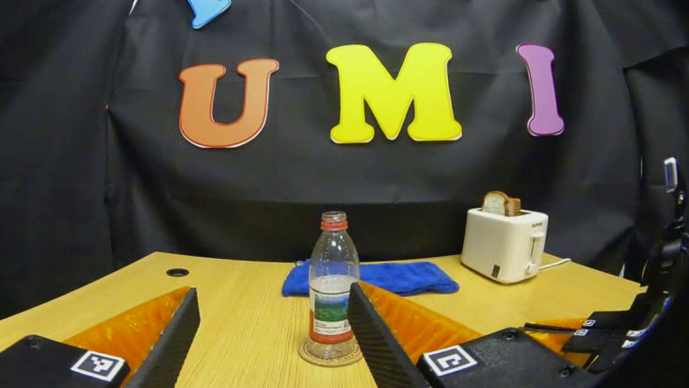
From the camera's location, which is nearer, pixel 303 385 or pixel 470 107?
pixel 303 385

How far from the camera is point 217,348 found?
12.57 inches

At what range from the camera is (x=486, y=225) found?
600mm

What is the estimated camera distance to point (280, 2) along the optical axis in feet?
2.356

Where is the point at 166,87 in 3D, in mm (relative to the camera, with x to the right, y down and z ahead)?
(-509, -354, 710)

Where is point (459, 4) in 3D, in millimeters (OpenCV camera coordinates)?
(389, -610, 682)

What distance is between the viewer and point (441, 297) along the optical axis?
0.514 metres

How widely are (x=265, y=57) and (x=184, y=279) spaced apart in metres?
0.673

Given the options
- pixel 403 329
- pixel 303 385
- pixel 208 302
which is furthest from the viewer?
pixel 208 302

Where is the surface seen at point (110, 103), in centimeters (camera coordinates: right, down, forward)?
(-69.1, -30.4, 66.0)

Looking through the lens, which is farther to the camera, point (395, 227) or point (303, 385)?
point (395, 227)

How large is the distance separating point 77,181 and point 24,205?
0.614ft

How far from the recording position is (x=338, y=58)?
704mm

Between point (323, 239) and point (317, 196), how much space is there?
397 mm

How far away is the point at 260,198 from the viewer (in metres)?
0.713

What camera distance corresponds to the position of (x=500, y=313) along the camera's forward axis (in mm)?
418

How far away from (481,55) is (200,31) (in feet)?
2.777

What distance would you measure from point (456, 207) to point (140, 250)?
884mm

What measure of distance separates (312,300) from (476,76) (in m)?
0.719

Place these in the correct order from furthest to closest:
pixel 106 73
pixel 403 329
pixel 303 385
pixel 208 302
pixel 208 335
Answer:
pixel 106 73, pixel 208 302, pixel 208 335, pixel 303 385, pixel 403 329

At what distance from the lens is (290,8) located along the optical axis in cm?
71.9

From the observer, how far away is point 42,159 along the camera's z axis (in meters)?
0.460
